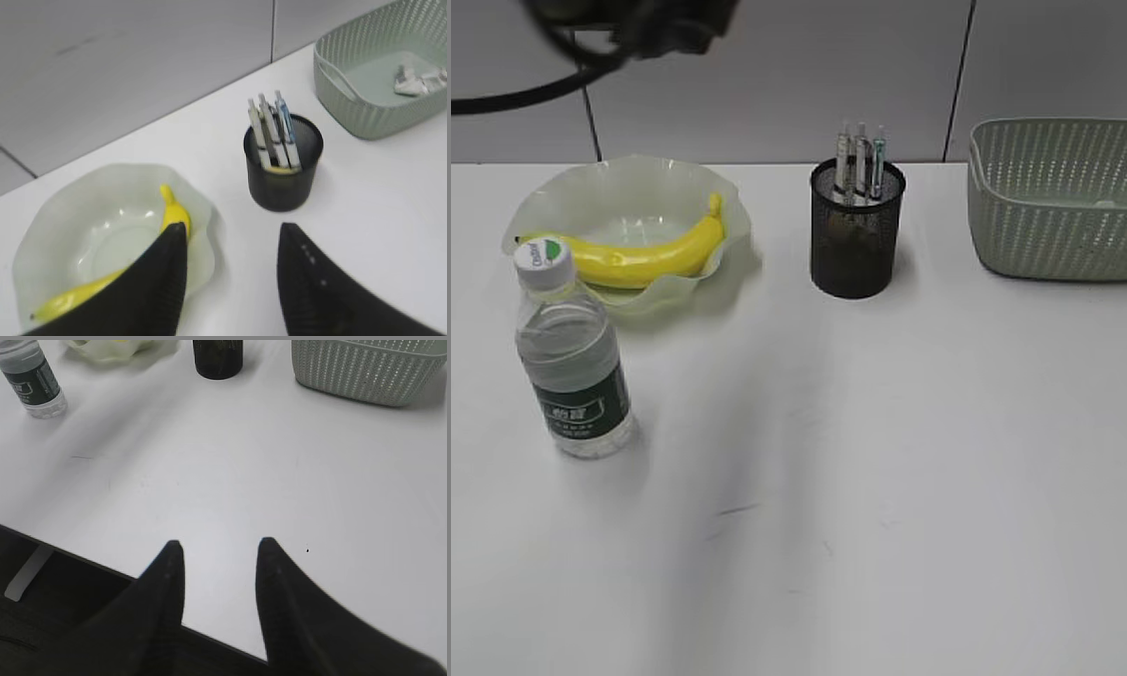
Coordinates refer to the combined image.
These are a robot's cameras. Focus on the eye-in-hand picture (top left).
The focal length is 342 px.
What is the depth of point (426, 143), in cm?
44.7
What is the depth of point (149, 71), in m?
0.44
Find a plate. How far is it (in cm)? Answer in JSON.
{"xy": [91, 203], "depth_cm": 41.2}
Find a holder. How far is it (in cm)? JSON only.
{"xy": [283, 176], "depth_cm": 33.1}
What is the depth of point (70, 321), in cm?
6.4
